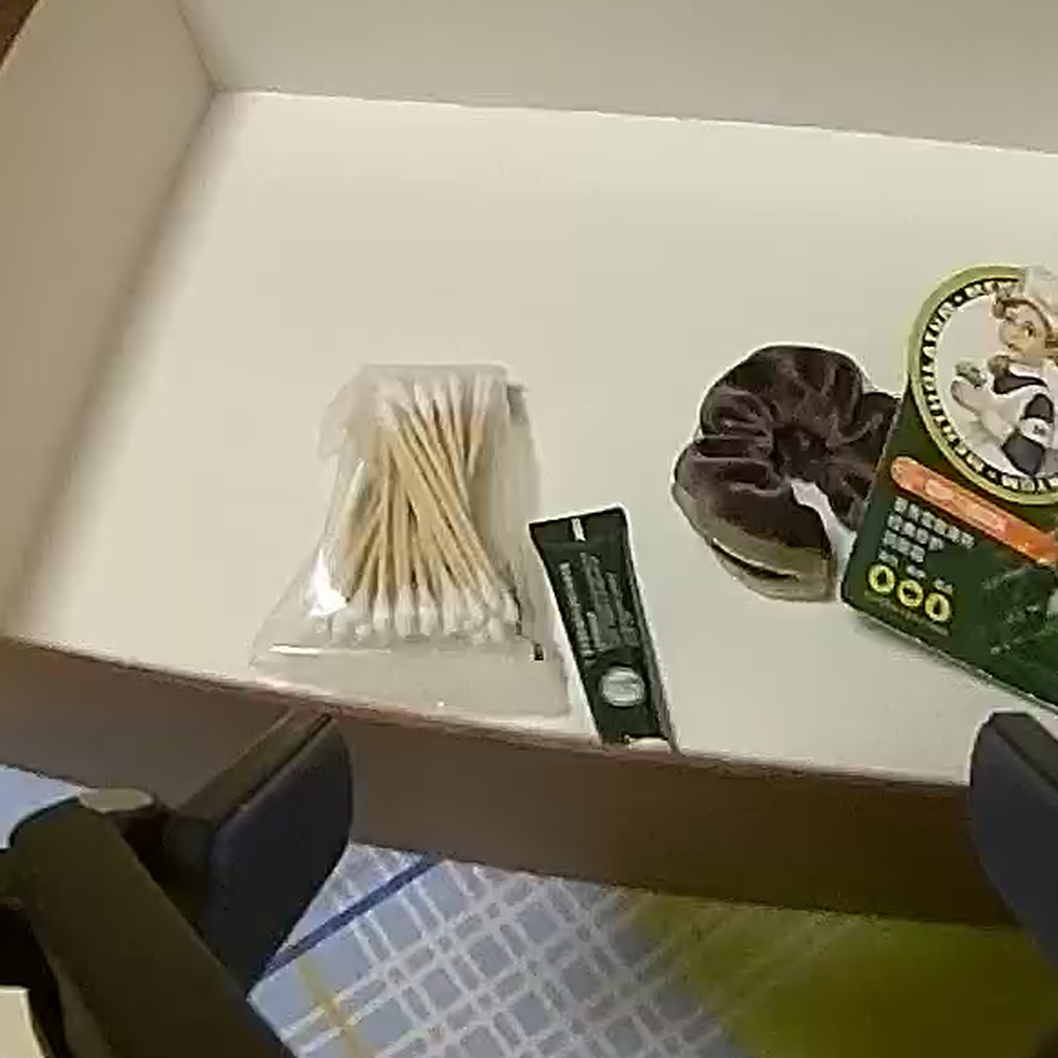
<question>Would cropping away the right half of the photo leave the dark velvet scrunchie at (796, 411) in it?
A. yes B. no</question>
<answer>B</answer>
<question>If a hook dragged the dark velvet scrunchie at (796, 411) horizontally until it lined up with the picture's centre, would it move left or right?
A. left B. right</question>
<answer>A</answer>
